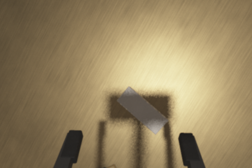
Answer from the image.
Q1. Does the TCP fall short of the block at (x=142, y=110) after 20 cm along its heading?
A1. no

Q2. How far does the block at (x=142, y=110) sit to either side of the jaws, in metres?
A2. Probably 0.012 m right.

